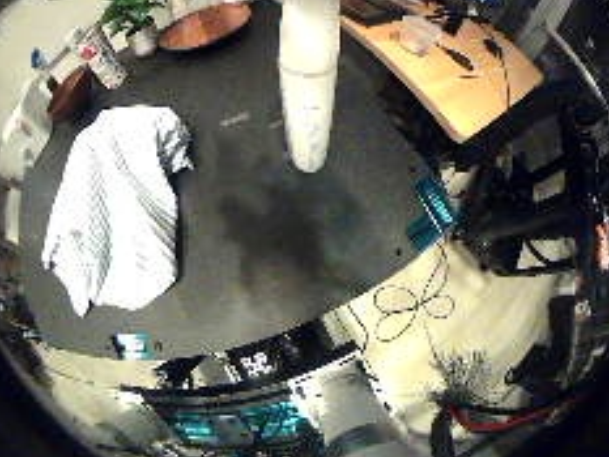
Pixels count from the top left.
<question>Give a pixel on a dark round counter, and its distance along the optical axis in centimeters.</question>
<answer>(254, 228), 26.3 centimeters</answer>
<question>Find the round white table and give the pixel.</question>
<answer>Not in the image.</answer>
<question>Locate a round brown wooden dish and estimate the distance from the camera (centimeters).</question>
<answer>(207, 24), 29.4 centimeters</answer>
